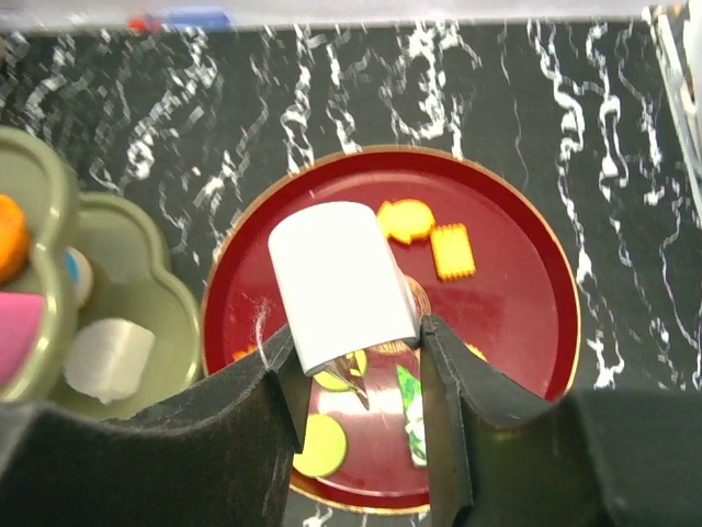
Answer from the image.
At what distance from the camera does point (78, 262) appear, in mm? Approx. 425 millimetres.
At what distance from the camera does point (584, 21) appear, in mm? Approx. 509 millimetres.
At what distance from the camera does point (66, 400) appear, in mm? Approx. 398 millimetres.
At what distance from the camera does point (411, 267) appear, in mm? Approx. 413 millimetres.
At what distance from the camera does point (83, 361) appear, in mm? Approx. 378 millimetres.
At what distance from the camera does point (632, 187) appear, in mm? Approx. 422 millimetres.
